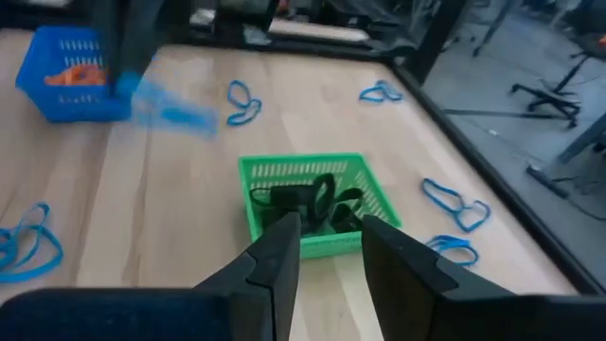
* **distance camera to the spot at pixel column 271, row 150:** 431 mm.
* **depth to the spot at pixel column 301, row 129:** 480 mm.
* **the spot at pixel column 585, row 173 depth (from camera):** 2252 mm.
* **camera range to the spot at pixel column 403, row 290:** 71 mm.
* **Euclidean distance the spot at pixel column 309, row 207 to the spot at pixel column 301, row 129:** 178 mm.
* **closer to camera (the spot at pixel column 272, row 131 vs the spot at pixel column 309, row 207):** The spot at pixel column 309, row 207.
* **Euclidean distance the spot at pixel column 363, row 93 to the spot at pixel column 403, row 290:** 569 mm.
